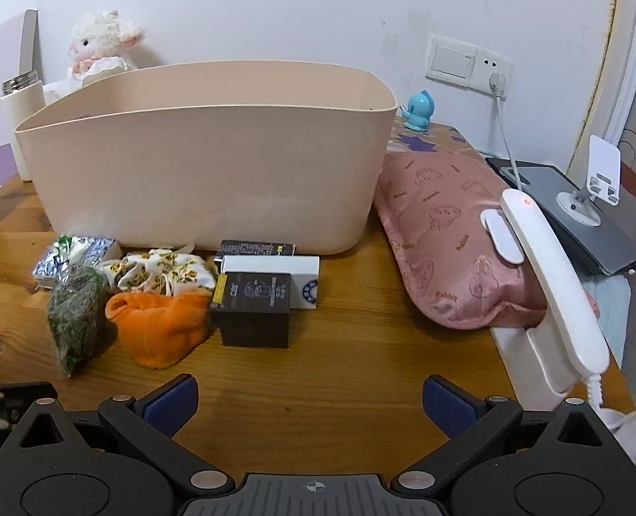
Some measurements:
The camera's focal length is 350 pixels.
Report the depth value at pixel (150,206). I need it in centimeters. Digits only.
22.1
Is pixel (192,397) set back farther from the camera than pixel (567,262)?
no
If I'm looking through this camera, how far away is pixel (172,305)? I need it in centimeters. Digits only.
18.4
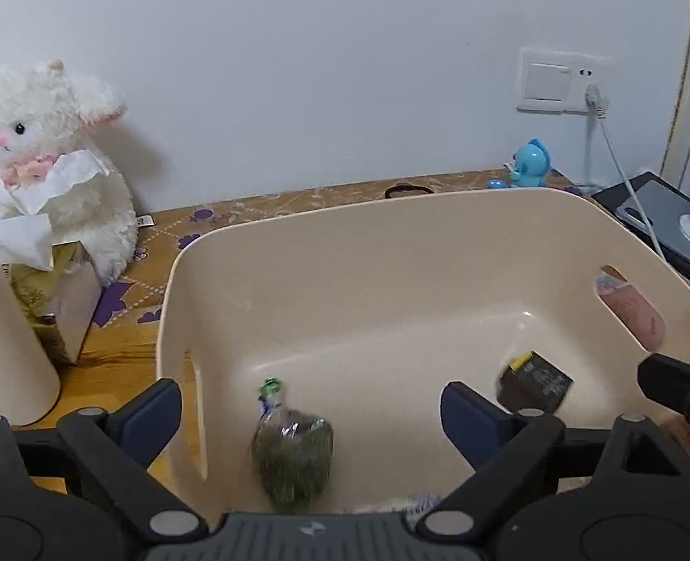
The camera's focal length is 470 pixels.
Report the depth value at pixel (648,470). I need it in centimeters. Digits only.
7.7
Is pixel (299,137) set back farther from the camera than pixel (542,455)?
yes
If I'm looking through this camera, how far away is pixel (148,216)? I need it in centimeters. Digits only.
51.0
